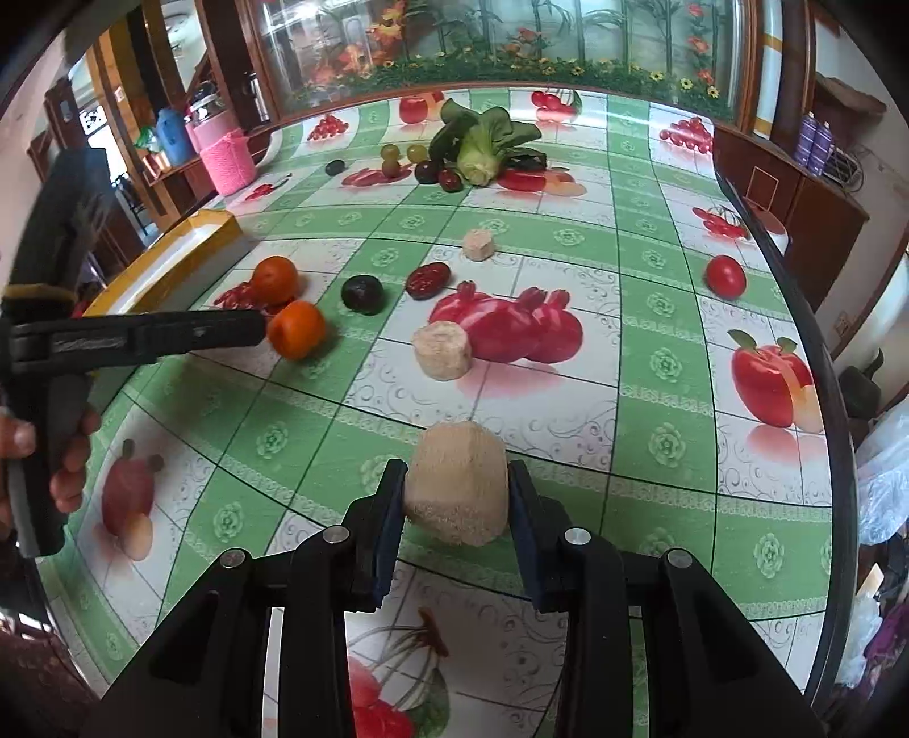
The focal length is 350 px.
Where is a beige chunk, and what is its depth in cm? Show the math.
Location: (458, 489)
Edges: (405, 483), (508, 483)
Size in the image = 508 - 405 = 103 px
Physical size ~ 3.2 cm
Distance from the camera = focal length * physical size / size in the image = 350 * 3.2 / 103 = 10.9 cm
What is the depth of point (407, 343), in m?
0.19
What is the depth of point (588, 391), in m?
0.16
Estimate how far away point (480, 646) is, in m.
0.10
